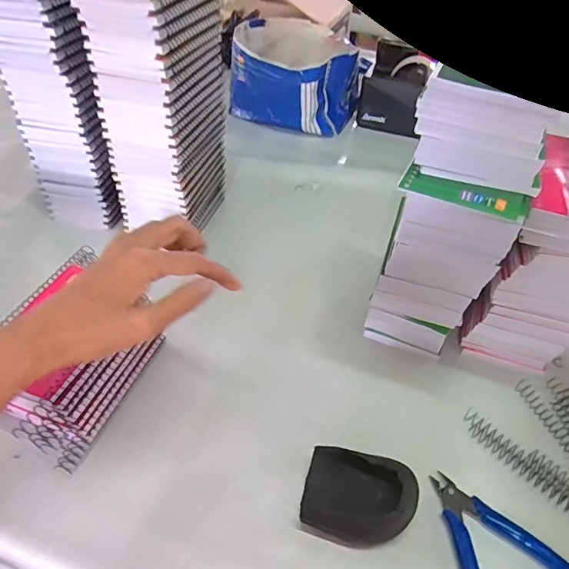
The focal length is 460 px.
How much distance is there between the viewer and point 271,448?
1.317 ft

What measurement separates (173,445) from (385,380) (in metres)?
0.208

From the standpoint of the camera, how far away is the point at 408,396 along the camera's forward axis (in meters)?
0.444

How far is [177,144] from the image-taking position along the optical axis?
0.492 metres

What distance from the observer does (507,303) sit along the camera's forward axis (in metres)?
0.412

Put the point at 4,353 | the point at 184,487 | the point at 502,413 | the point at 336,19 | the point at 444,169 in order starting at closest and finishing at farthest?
1. the point at 4,353
2. the point at 444,169
3. the point at 184,487
4. the point at 502,413
5. the point at 336,19

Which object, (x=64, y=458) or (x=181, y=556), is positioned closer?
(x=181, y=556)

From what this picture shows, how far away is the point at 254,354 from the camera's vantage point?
1.544 feet

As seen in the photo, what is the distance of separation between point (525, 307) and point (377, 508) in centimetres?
21.4

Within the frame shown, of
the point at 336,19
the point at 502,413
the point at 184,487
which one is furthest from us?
the point at 336,19

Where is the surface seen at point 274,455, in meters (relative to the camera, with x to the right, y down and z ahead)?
(-0.009, 0.146, 0.397)

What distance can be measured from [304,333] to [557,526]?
0.271m

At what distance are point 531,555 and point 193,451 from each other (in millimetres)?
276

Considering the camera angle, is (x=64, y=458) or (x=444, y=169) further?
(x=64, y=458)

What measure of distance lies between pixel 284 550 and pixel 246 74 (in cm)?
68.4

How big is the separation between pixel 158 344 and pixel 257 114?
49.9cm

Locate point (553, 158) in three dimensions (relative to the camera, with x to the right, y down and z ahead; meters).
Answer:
(0.224, -0.105, 0.387)

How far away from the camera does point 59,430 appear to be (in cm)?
36.5

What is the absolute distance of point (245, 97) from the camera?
0.804 m

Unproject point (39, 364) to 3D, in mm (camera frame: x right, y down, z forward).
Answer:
(-149, 49, 284)

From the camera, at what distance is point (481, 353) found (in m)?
0.475

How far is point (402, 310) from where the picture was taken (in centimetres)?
43.6
